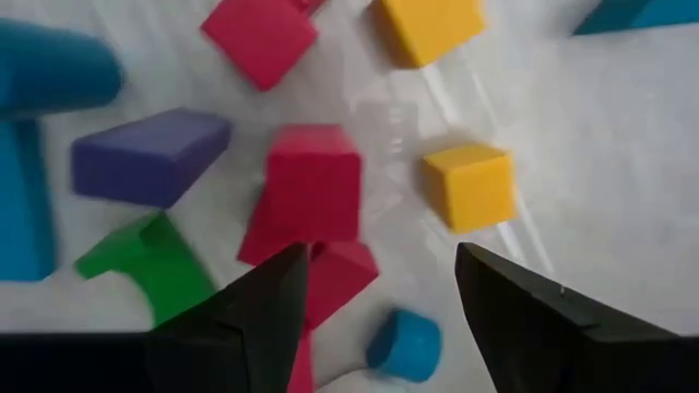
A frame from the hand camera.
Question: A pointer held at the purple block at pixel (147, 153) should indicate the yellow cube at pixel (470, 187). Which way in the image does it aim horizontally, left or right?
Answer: right

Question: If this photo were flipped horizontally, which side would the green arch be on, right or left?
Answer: right

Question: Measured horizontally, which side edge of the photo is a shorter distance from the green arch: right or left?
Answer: left

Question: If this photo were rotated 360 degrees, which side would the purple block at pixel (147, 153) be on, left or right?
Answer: left

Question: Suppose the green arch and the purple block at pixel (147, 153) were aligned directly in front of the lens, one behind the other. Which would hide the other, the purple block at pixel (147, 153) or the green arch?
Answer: the purple block

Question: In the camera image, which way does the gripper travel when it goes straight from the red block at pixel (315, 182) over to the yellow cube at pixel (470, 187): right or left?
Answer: right

